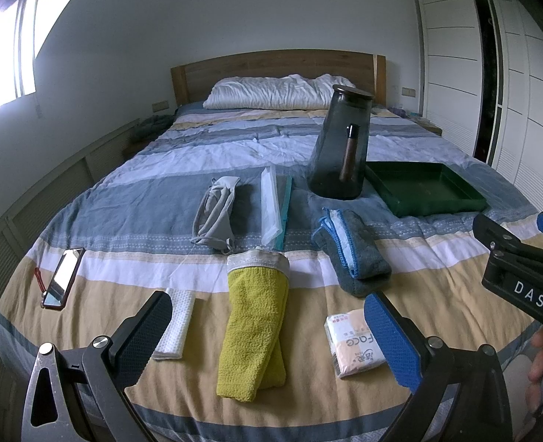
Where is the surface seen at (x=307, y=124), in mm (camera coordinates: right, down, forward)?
(183, -490, 1085)

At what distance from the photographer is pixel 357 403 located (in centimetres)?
17.1

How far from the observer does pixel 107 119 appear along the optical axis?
1.283 metres

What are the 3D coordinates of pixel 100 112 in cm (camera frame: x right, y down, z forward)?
(-123.7, -80.8, 118.0)

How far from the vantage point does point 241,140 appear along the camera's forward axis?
0.913m

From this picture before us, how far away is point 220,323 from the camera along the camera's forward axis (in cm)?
26.5

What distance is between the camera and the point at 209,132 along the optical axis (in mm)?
1098

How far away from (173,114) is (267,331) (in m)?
2.054

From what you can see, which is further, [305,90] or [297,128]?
[305,90]

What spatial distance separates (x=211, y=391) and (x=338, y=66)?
6.843ft

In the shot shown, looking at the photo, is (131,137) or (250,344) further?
(131,137)

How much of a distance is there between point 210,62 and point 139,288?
1.857 meters

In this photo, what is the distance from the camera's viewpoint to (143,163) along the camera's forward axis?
804mm

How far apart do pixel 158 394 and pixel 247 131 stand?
106.4 centimetres

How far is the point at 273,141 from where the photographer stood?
2.793ft

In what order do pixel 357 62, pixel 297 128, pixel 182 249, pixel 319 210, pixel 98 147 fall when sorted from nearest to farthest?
pixel 182 249 < pixel 319 210 < pixel 297 128 < pixel 98 147 < pixel 357 62

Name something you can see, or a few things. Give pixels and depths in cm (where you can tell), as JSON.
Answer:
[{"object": "tall smoky jar", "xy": [342, 142], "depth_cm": 43.4}, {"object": "rolled yellow towel", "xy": [256, 326], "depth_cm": 23.4}, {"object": "green tray", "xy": [425, 190], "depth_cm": 51.4}, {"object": "grey mask", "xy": [216, 210], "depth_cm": 41.1}, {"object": "grey-blue towel", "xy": [355, 250], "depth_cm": 28.7}, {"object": "clear packet", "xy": [274, 205]}]

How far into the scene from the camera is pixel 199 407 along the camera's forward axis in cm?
17.6
